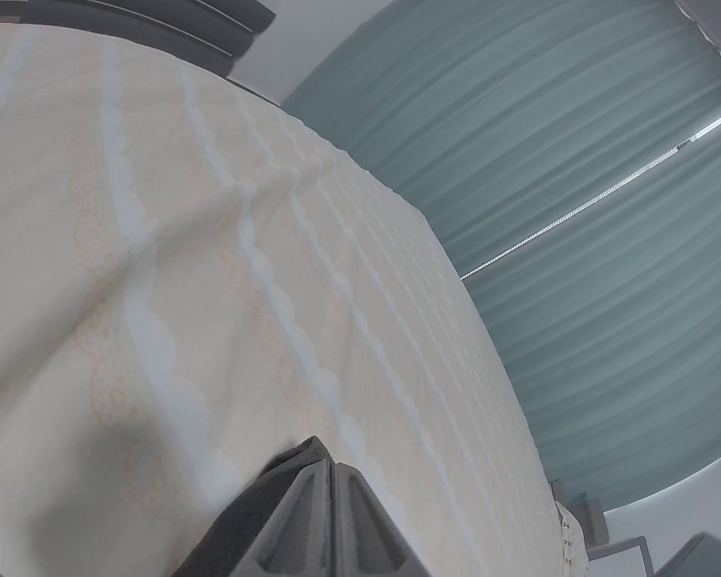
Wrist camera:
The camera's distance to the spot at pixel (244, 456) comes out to 3.3 inches.
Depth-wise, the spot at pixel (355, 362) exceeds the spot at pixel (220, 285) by 2.2 inches.
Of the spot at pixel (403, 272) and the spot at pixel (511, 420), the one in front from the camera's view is the spot at pixel (403, 272).
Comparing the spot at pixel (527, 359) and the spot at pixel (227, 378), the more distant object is the spot at pixel (527, 359).
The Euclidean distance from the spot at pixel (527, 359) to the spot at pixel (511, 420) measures 27.7 inches.
